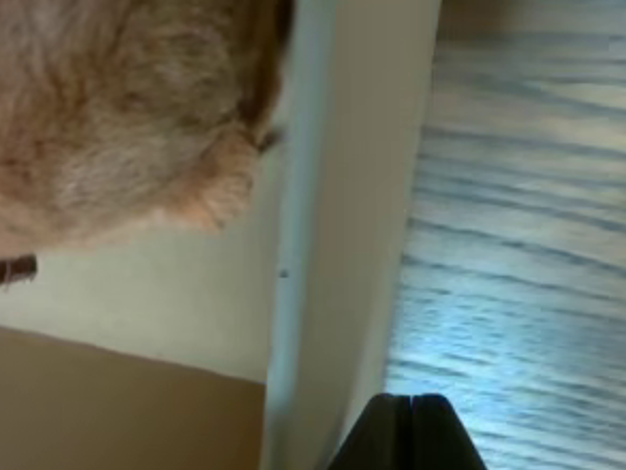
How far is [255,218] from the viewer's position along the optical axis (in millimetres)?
165

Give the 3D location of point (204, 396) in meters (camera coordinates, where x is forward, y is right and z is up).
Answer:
(0.188, -0.027, -0.041)

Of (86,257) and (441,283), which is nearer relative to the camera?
(441,283)

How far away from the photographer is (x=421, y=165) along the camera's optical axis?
15.3 centimetres

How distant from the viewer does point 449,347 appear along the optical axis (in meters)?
0.170

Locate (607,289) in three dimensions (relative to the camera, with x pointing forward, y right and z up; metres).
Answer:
(0.153, 0.068, -0.013)

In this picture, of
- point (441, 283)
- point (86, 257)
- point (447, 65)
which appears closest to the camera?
point (447, 65)

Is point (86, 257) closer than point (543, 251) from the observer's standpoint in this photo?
No

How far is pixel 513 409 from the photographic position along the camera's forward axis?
17.3 centimetres

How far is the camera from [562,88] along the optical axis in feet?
0.452

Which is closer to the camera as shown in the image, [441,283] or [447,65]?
[447,65]

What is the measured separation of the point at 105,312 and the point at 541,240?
4.51 inches

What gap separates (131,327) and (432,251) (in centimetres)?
8.4

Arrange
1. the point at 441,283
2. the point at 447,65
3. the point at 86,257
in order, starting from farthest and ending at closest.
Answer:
the point at 86,257, the point at 441,283, the point at 447,65

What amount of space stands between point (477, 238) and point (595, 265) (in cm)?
2.7

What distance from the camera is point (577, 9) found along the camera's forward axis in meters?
0.131

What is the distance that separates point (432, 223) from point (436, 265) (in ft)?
0.036

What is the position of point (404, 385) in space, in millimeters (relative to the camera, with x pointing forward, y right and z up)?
(178, 24, -38)

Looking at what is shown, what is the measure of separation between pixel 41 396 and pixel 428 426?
141 millimetres

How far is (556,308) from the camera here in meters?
0.158

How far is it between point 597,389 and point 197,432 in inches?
3.93

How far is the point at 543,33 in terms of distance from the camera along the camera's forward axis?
5.30 inches

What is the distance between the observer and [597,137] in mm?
140
